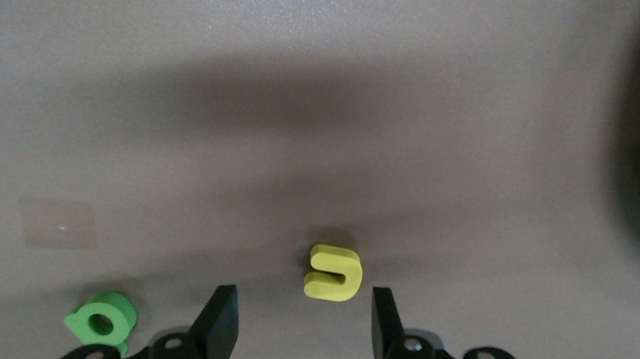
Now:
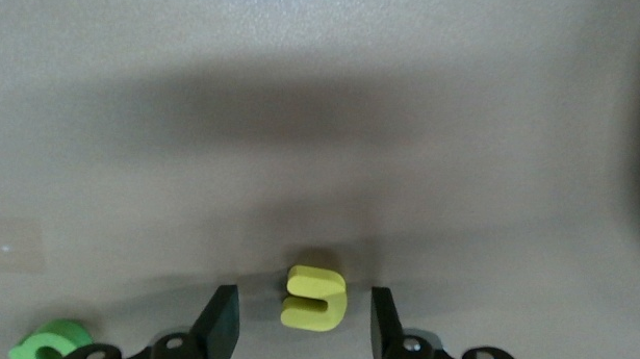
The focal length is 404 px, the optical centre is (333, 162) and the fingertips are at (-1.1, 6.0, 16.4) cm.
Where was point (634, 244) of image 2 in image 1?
[608, 227]
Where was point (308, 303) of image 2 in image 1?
[328, 276]
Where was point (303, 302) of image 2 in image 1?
[324, 276]
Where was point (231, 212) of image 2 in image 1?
[254, 194]
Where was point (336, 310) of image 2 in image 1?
[353, 282]
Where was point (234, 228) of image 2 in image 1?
[258, 209]
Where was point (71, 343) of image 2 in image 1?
[119, 312]
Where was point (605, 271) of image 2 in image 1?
[583, 250]
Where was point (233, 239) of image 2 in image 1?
[262, 221]
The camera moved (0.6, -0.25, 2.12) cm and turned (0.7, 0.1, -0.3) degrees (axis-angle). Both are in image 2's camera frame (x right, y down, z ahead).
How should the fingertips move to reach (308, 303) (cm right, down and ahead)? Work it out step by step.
Match in image 1: (328, 276)
Lens distortion: small
With the camera's turn undone = (328, 276) rotated by (-0.7, -0.1, 0.3) degrees = (327, 281)
Disparity in y = 281 - 303 = -22 px
Pixels from centre = 281 - 162 = 119 px
Depth = (focal length · move down - pixels from centre · move ahead) / disparity = (404 · (-0.25) - 119 · 2.12) / (-22) = (-101 - 252.28) / (-22) = -353.28 / (-22) = 16.1 cm
Right of the camera = (x - centre x) · depth / focal length = (308 - 333) · 16.1 / 404 = -1.0 cm
Down from the camera = (y - centre y) · depth / focal length = (303 - 162) · 16.1 / 404 = 5.6 cm
From the fingertips = (right, down, depth) - fingertips = (-1.0, 5.6, 16.1) - (-1.1, 6.0, 16.4) = (0.1, -0.4, -0.3) cm
Would closing now pinch that exact spot? yes
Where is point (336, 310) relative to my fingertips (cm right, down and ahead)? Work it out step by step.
Match in image 1: (353, 282)
Lens distortion: small
With the camera's turn undone = (353, 282) rotated by (-0.7, -0.1, 0.3) degrees = (352, 287)
Disparity in y = 287 - 310 = -23 px
Pixels from centre = 287 - 162 = 125 px
Depth = (focal length · move down - pixels from centre · move ahead) / disparity = (404 · (-0.25) - 125 · 2.12) / (-23) = (-101 - 265) / (-23) = -366 / (-23) = 15.9 cm
Right of the camera = (x - centre x) · depth / focal length = (336 - 333) · 15.9 / 404 = 0.1 cm
Down from the camera = (y - centre y) · depth / focal length = (310 - 162) · 15.9 / 404 = 5.8 cm
From the fingertips = (right, down, depth) - fingertips = (0.1, 5.8, 15.9) - (-1.1, 6.0, 16.4) = (1.2, -0.2, -0.5) cm
Would closing now pinch that exact spot? yes
